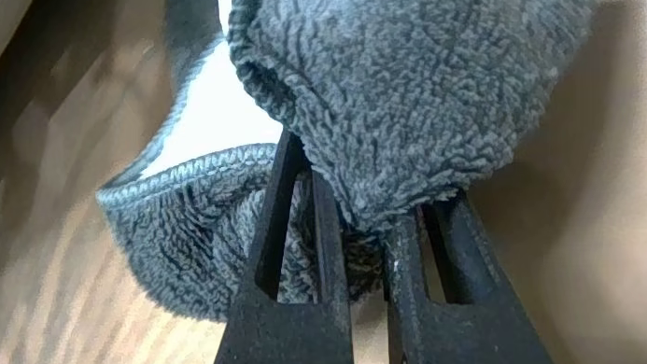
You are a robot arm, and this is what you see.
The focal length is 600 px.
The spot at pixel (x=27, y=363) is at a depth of 27.8 centimetres.
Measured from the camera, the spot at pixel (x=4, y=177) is 29.1 centimetres away.
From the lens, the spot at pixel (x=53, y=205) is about 26.0 centimetres away.
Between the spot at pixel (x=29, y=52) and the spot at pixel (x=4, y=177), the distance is 6.5 centimetres.
